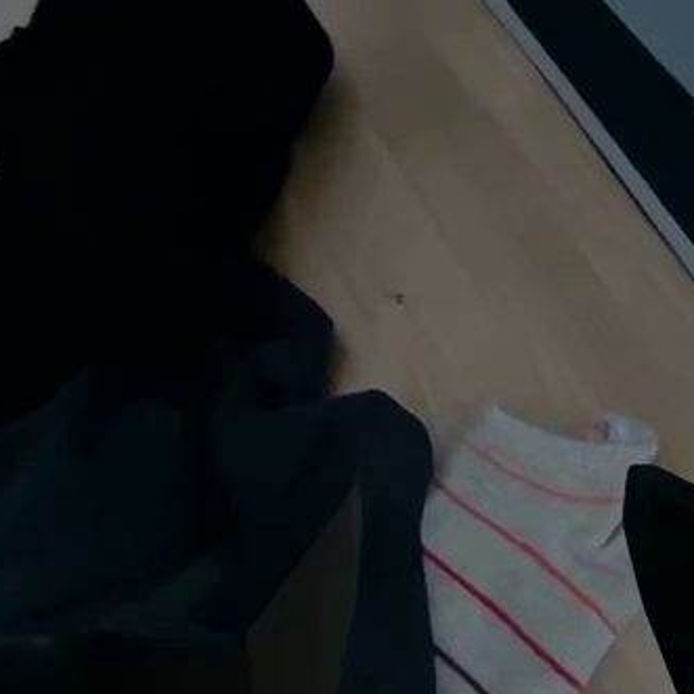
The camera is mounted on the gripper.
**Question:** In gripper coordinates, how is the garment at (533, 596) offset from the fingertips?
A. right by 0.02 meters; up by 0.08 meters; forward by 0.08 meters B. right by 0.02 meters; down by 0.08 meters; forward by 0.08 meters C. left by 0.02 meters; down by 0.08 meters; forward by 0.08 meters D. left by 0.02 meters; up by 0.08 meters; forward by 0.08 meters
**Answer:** B. right by 0.02 meters; down by 0.08 meters; forward by 0.08 meters

